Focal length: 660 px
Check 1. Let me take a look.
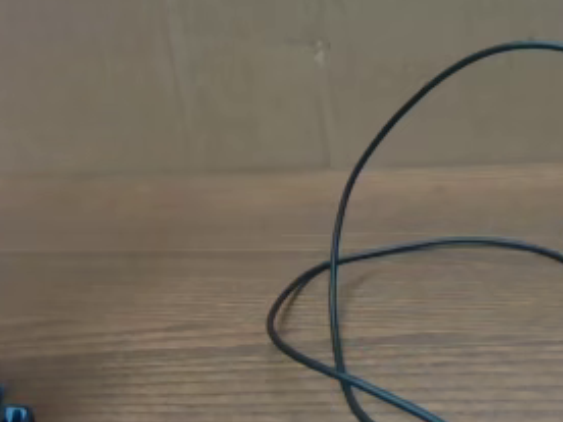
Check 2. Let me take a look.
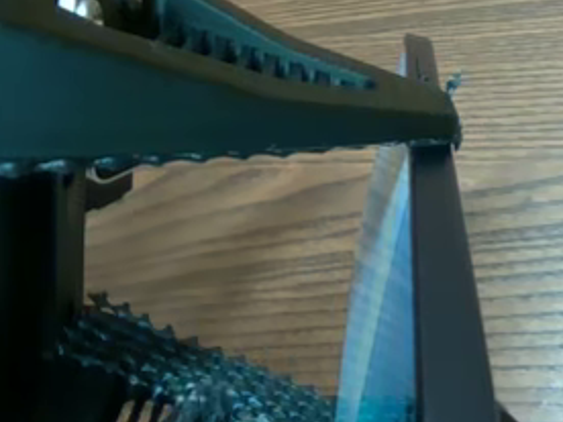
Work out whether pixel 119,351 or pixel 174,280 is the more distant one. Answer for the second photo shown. Looks like pixel 174,280.
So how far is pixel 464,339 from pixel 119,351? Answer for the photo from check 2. About 11.5 centimeters apart.
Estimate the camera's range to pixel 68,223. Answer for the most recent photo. Its depth is about 15.6 centimeters.
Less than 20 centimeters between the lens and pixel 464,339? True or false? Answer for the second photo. True
